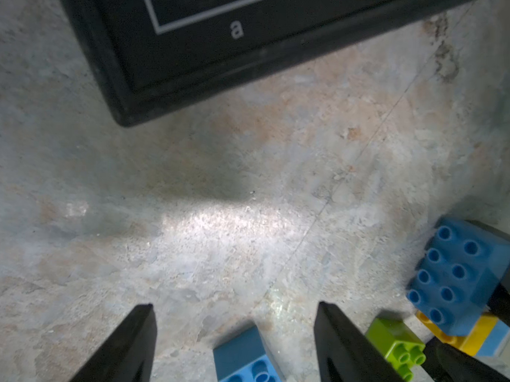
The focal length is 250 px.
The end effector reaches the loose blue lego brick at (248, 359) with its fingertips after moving 8 millimeters right, 66 millimeters down and 21 millimeters forward.
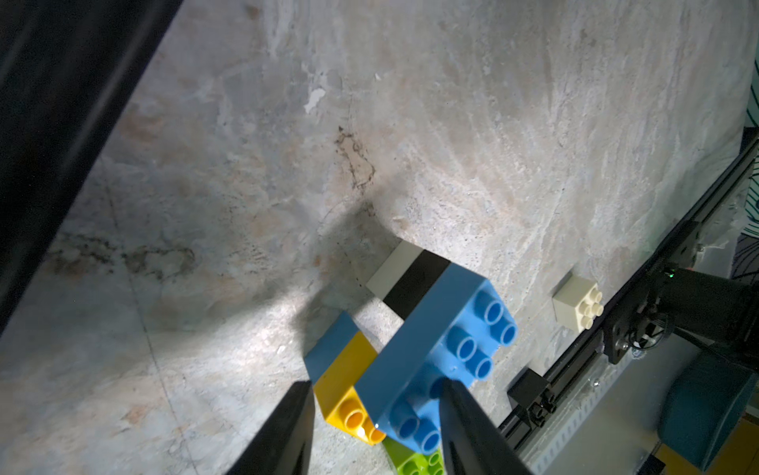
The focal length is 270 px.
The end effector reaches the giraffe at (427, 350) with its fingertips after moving 18 millimeters right, 16 millimeters up and 4 millimeters forward.
